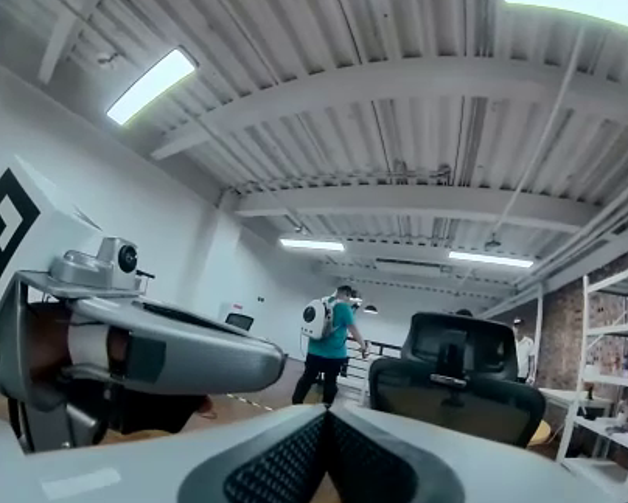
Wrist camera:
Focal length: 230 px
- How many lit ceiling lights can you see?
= Four
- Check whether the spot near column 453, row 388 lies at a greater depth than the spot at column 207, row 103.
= no
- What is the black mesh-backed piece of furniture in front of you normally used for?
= Sitting on
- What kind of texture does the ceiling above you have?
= Corrugated, with ridges
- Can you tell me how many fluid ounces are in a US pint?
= 16 fluid ounces
